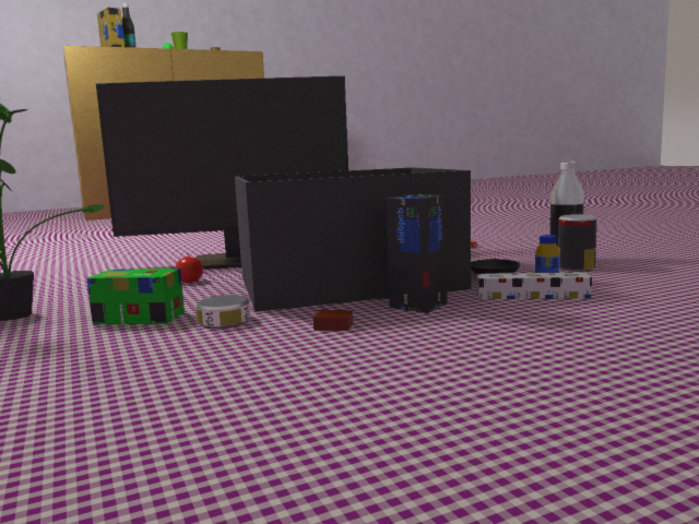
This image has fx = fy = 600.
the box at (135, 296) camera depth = 970 millimeters
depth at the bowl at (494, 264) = 1251 millimeters
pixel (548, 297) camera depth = 1026 millimeters
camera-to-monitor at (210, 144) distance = 1453 millimeters
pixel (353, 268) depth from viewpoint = 1054 millimeters
